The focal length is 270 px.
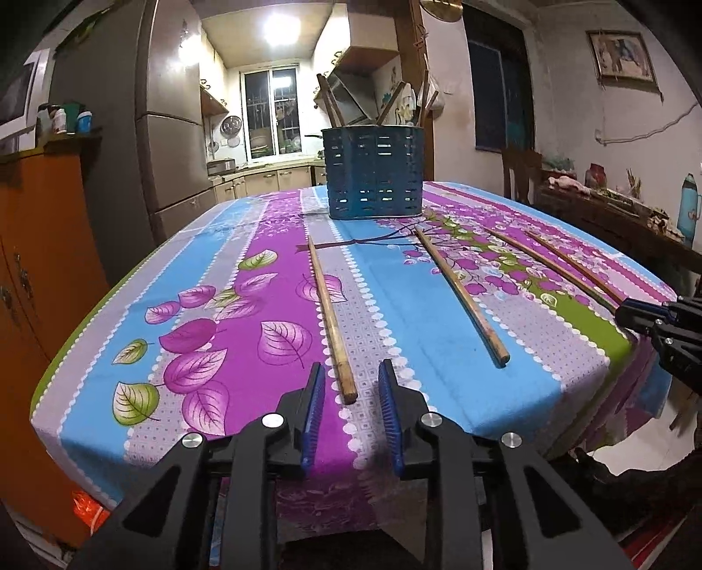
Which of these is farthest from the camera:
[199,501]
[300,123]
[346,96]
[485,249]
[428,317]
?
[300,123]

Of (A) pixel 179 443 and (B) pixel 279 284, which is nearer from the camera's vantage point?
(A) pixel 179 443

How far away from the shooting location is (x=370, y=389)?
0.420ft

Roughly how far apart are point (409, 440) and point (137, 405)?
150mm

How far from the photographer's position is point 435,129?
139.1 centimetres

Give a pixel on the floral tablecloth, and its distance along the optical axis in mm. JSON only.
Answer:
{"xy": [196, 308], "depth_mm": 203}

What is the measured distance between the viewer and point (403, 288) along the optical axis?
0.689 ft

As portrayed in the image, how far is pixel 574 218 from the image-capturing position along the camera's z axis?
82.4 cm

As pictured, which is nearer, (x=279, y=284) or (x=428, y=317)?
(x=428, y=317)

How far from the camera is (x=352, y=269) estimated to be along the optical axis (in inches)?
9.68

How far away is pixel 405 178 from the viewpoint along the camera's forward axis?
363 mm

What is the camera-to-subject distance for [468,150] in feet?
4.973

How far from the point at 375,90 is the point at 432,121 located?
1.018 meters

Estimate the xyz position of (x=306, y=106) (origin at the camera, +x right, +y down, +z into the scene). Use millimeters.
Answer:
(-587, -2575, 2922)

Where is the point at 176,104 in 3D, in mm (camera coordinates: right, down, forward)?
(-690, -773, 693)

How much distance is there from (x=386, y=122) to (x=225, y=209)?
1.991 m

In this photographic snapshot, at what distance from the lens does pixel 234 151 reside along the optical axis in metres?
2.906

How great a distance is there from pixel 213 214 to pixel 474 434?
0.666 metres
